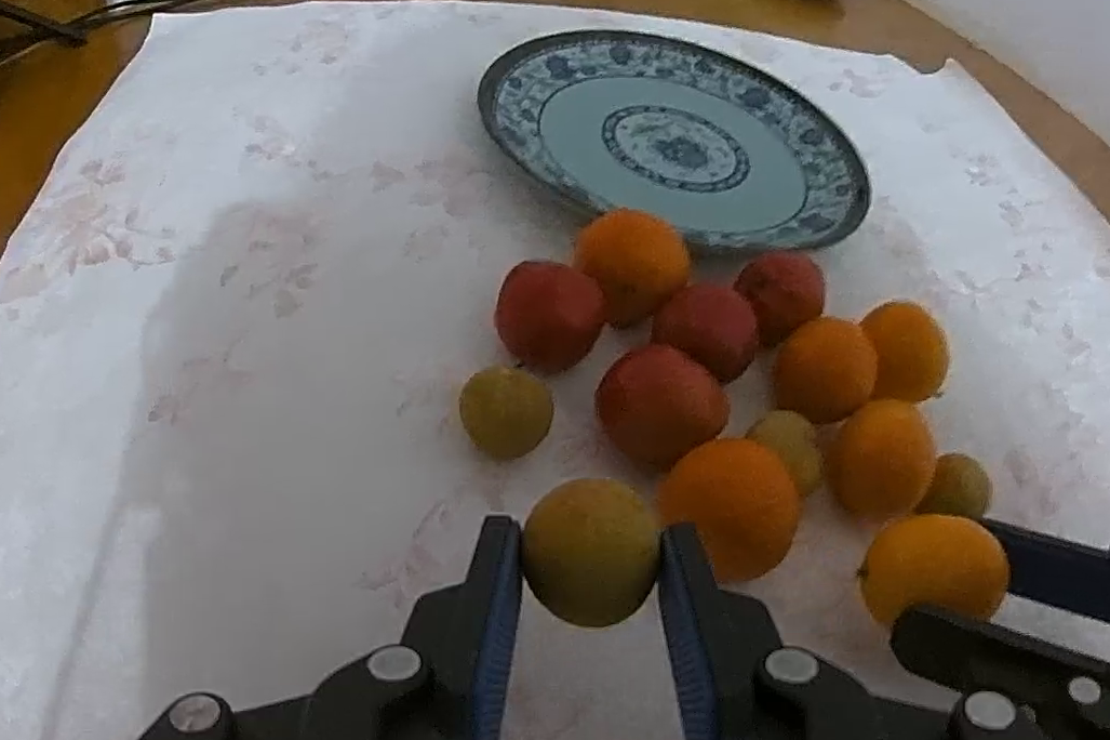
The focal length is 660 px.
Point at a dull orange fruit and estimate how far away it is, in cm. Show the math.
Pixel: (733, 490)
Opposite edges: (686, 454), (784, 555)
Size in pixels = sqrt((784 - 686)**2 + (555 - 454)**2) = 141 px
Real size ~ 3.3 cm
Depth = focal length * real size / size in pixels = 660 * 3.3 / 141 = 15.4 cm
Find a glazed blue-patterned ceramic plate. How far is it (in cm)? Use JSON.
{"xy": [673, 129], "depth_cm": 28.8}
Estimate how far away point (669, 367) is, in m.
0.169
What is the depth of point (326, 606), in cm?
14.1
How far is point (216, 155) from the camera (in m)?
0.234
